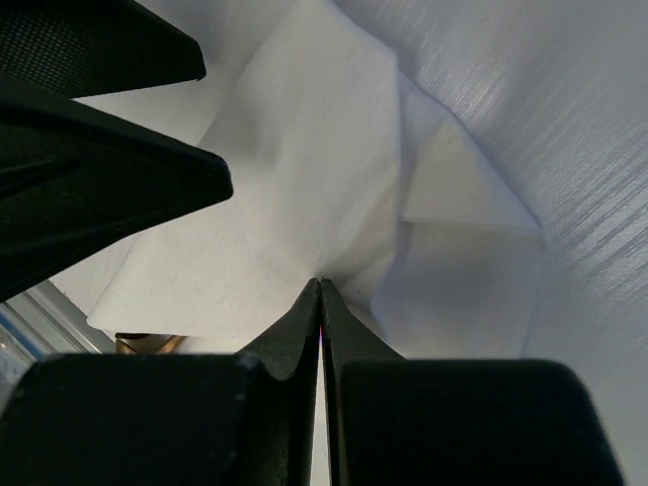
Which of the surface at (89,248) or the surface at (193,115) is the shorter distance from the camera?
In this photo, of the surface at (89,248) and the surface at (193,115), the one closer to the camera is the surface at (89,248).

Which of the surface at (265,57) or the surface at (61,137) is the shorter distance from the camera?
In this photo, of the surface at (265,57) and the surface at (61,137), the one closer to the camera is the surface at (61,137).

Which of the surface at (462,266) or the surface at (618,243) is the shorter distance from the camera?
In this photo, of the surface at (462,266) and the surface at (618,243), the one closer to the camera is the surface at (618,243).

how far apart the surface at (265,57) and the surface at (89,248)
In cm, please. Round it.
From the surface at (265,57) to the surface at (89,248) it is 8 centimetres.

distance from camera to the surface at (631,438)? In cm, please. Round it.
The range from the camera to the surface at (631,438) is 12 centimetres.

